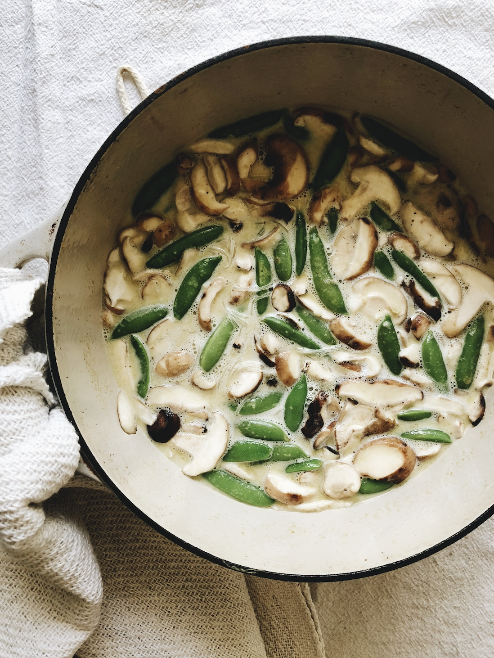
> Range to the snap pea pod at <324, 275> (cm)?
53.6 centimetres.
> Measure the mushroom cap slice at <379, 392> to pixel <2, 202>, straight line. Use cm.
28.2 centimetres.
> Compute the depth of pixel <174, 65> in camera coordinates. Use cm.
53.5 centimetres.
